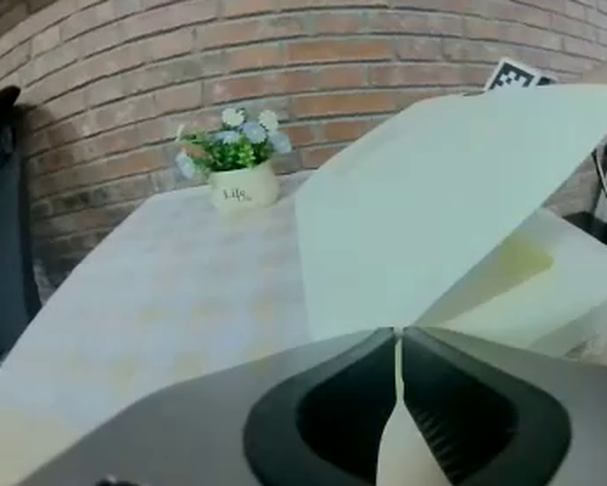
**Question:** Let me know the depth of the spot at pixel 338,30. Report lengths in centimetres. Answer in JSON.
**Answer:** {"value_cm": 45.4}

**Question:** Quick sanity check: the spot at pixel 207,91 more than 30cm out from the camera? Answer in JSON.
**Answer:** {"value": true}

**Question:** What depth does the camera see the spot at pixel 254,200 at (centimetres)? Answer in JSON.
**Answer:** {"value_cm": 49.1}

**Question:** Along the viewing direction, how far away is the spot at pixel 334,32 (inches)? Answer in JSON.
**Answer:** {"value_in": 18.0}

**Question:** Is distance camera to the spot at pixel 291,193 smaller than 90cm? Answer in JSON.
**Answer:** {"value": true}

